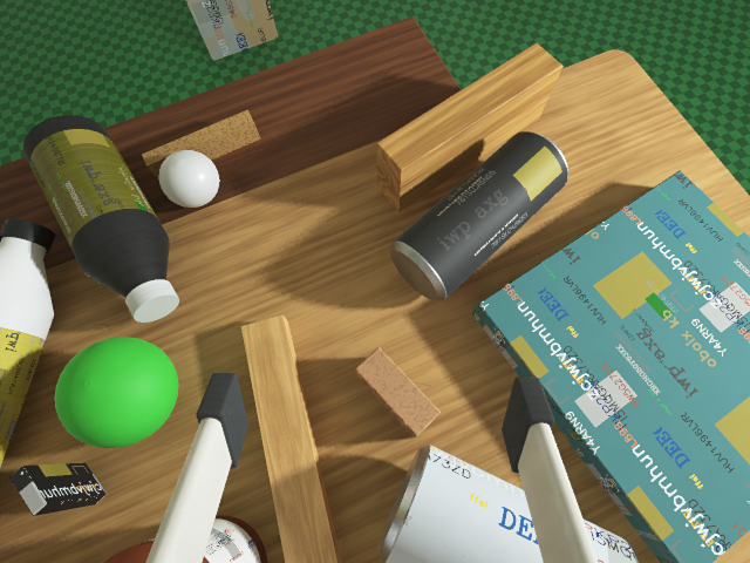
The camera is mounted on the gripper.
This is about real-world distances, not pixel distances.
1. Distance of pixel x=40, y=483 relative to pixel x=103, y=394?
6 cm
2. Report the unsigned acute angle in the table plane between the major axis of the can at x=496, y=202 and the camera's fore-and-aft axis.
51°
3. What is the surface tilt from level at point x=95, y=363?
22°
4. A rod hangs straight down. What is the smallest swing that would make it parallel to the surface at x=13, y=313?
33°
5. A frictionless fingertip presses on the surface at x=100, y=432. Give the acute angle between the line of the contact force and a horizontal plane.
39°
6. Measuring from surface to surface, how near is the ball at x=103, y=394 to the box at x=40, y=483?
2 cm
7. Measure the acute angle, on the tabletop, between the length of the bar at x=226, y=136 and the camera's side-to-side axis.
27°
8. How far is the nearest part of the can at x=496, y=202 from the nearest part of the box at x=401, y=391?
5 cm
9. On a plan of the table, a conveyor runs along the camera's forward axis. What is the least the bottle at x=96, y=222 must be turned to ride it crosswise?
55°
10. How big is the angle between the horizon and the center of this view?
70°
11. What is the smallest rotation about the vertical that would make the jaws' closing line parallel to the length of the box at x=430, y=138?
37°
